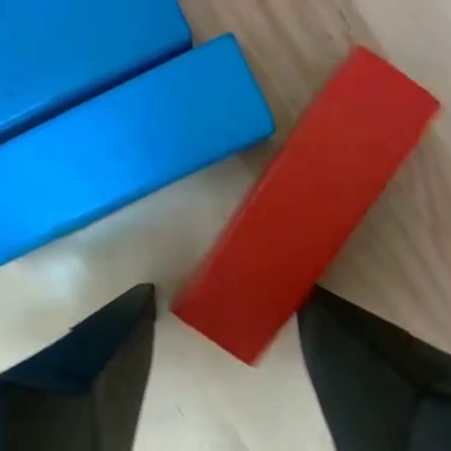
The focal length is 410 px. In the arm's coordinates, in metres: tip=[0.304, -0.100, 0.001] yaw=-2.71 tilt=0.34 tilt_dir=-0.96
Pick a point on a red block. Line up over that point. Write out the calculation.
Red block: at (306, 238)
Spot straight below the gripper: (227, 299)
Offset right in the image ~ 0.017 m
Offset up in the image ~ 0.018 m
Image right, in the arm's axes = (cos(yaw), sin(yaw)) = (cos(-2.71), sin(-2.71)) = (-0.908, -0.418)
Image up, in the arm's axes = (-sin(yaw), cos(yaw)) = (0.418, -0.908)
Move = offset right * image right + offset up * image up = 0.017 * (-0.908, -0.418) + 0.018 * (0.418, -0.908) = (-0.008, -0.023) m
Goal = tip + move = (0.304, -0.100) + (-0.008, -0.023) = (0.296, -0.123) m
Distance to move = sqrt((-0.008)**2 + (-0.023)**2) = 0.024 m
Already lined up (within 0.02 m)? 0.024 >= 0.02, so no
